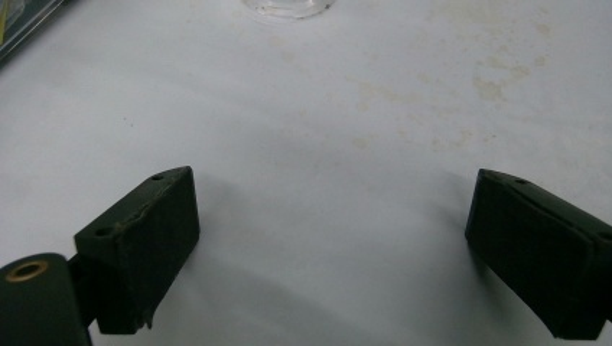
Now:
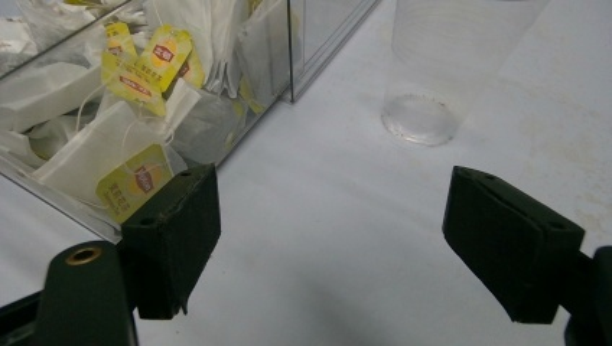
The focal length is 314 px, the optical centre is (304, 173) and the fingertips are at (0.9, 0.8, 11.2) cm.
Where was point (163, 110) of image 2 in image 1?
out of view
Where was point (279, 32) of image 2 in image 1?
out of view
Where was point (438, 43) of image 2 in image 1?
out of view
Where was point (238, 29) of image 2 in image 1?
out of view
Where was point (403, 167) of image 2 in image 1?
[261, 48]
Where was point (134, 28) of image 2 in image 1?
out of view
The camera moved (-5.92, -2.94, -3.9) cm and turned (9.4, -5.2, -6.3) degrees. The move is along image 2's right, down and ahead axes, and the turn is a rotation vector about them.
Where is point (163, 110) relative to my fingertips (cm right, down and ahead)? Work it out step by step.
Same point in image 1: out of view, so can't triangulate
Depth ≈ 14.1 cm
Right of the camera = (x - centre x) * depth / focal length = (163 - 304) * 14.1 / 314 = -6.3 cm
Down from the camera = (y - centre y) * depth / focal length = (110 - 173) * 14.1 / 314 = -2.8 cm
Offset = (right, down, depth) - fingertips = (-6.3, -2.8, 14.1) - (0.9, 0.8, 11.2) = (-7.2, -3.6, 2.9) cm
Between the fingers? no
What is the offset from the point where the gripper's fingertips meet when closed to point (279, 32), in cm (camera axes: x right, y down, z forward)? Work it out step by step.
Same point in image 1: out of view, so can't triangulate
Depth ≈ 17.1 cm
Right of the camera = (x - centre x) * depth / focal length = (279 - 304) * 17.1 / 314 = -1.4 cm
Down from the camera = (y - centre y) * depth / focal length = (32 - 173) * 17.1 / 314 = -7.7 cm
Offset = (right, down, depth) - fingertips = (-1.4, -7.7, 17.1) - (0.9, 0.8, 11.2) = (-2.3, -8.5, 5.9) cm
Between the fingers? no
